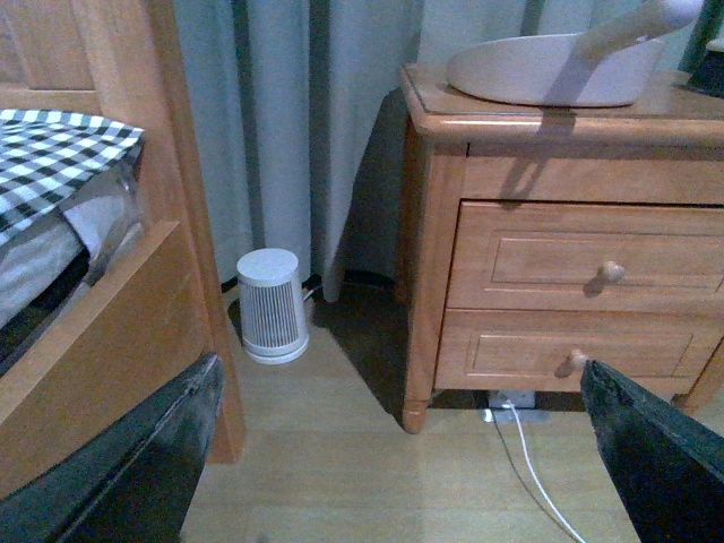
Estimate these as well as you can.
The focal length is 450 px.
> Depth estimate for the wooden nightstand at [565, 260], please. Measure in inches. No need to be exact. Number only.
20
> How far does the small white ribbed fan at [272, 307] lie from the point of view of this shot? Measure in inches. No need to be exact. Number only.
32
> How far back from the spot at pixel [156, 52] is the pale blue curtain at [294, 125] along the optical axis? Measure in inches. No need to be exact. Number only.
16
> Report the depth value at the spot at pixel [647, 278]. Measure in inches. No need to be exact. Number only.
21
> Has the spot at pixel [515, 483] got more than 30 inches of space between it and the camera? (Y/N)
N
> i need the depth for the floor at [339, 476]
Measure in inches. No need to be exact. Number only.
26
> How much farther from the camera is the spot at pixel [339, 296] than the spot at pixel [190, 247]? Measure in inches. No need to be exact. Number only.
22
